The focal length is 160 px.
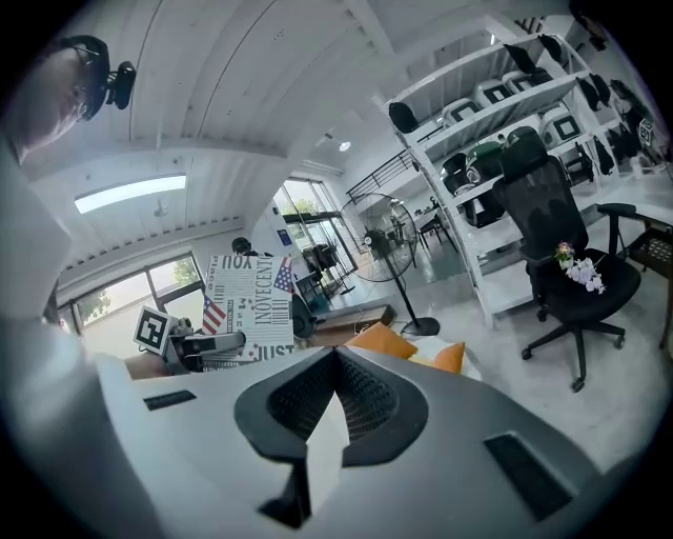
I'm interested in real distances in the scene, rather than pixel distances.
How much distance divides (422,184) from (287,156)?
18.443 ft

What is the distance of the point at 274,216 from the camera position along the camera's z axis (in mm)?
4052

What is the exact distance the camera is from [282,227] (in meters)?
4.127

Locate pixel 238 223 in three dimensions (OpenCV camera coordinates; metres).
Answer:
(-2.136, -0.978, 3.157)

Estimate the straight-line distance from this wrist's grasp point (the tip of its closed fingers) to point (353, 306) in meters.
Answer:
2.417

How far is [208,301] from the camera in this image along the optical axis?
9.92 inches

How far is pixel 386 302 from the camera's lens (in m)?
2.103

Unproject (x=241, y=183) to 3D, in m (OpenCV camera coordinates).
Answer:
(-1.549, -1.399, 2.248)

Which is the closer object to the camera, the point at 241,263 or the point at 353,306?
the point at 241,263

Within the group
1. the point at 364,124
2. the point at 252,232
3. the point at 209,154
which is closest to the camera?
the point at 209,154

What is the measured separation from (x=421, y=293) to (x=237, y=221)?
3738mm

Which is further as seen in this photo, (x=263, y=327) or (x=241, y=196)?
(x=241, y=196)

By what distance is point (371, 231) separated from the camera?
137.0cm

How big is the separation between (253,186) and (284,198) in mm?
2453

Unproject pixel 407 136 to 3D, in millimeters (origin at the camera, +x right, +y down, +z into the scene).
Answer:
(501, -901, 850)

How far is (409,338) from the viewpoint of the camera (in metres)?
1.143

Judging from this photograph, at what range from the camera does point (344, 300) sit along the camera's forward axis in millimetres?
3060

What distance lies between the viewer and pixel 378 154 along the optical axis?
19.045ft

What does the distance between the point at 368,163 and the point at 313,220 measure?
12.205ft

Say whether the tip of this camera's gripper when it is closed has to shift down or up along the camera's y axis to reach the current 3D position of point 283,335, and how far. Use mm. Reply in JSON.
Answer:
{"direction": "down", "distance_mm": 73}

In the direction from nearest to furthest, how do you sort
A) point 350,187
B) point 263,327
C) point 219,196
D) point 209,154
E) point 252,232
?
1. point 263,327
2. point 209,154
3. point 219,196
4. point 252,232
5. point 350,187

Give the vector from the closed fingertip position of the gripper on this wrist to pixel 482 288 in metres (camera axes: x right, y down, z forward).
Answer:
(1.085, 0.102, 0.804)

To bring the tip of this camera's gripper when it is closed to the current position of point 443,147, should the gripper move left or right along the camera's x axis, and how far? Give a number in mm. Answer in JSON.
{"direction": "right", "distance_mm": 854}

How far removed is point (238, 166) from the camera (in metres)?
1.879

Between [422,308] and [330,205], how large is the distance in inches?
227.10

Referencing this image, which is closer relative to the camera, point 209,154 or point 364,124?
point 209,154

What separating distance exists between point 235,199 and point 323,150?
5183 mm
